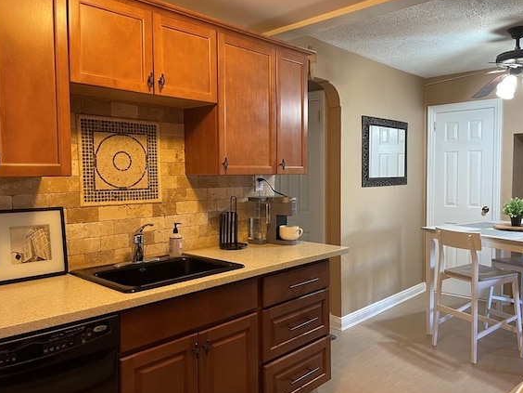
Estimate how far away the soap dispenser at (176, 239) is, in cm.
250.4
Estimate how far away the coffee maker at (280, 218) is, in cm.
285.9
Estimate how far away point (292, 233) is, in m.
2.826
